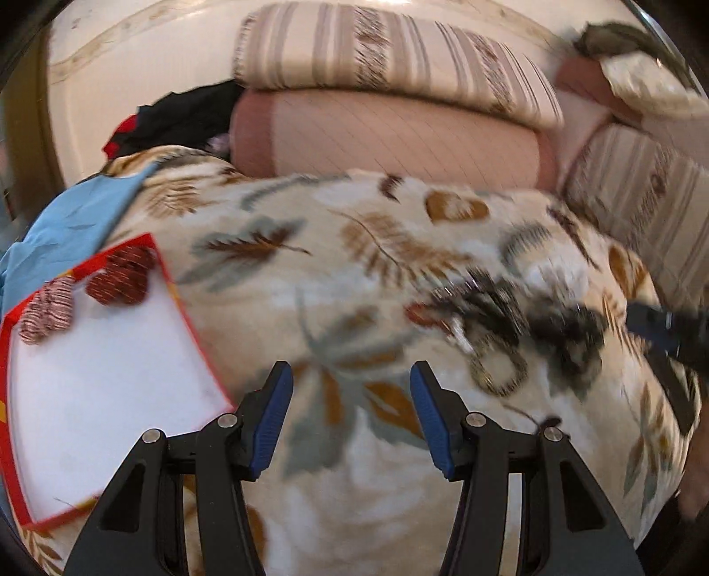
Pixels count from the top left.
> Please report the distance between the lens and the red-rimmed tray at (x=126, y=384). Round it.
roughly 15 centimeters
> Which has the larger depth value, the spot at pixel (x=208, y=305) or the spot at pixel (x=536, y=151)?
the spot at pixel (x=536, y=151)
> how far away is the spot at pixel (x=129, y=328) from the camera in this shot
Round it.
roughly 19 centimeters
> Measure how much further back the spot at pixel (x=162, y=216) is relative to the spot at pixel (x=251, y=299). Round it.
roughly 10 centimeters
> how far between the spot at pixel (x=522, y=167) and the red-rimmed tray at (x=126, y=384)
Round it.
roughly 80 centimeters
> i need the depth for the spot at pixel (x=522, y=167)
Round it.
roughly 52 centimeters
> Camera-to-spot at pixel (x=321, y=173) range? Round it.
roughly 51 centimeters
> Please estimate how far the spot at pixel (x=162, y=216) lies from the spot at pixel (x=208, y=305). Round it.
roughly 24 centimeters
